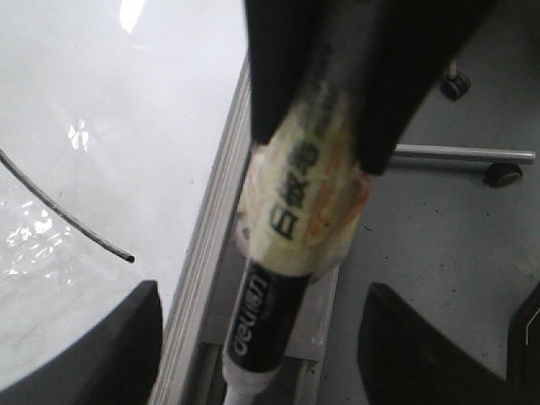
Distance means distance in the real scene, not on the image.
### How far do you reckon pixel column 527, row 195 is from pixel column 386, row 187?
approximately 287 millimeters

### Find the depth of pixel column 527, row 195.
approximately 1011 millimeters

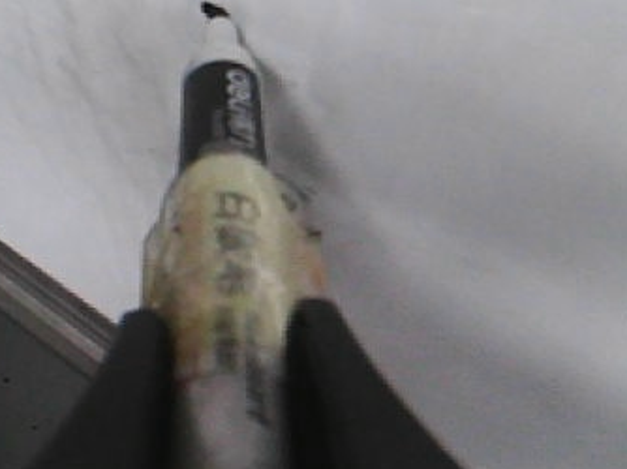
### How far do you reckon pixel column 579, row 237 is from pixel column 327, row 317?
approximately 67 millimeters

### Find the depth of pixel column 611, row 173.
approximately 153 millimeters

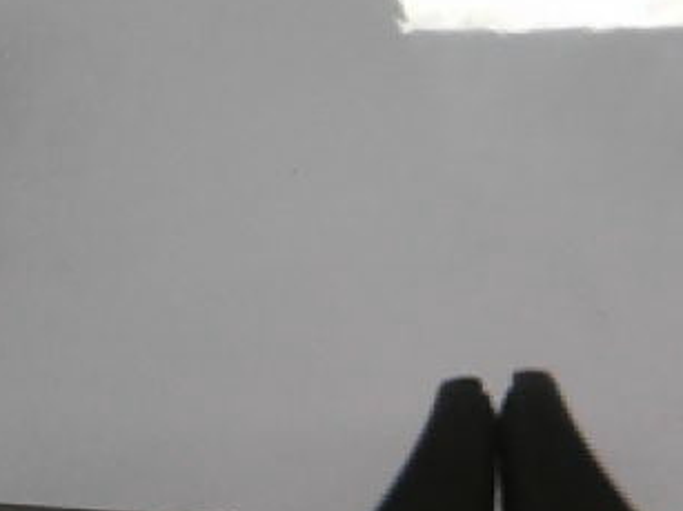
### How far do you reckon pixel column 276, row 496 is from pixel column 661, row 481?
approximately 95 millimeters

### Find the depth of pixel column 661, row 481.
approximately 262 millimeters

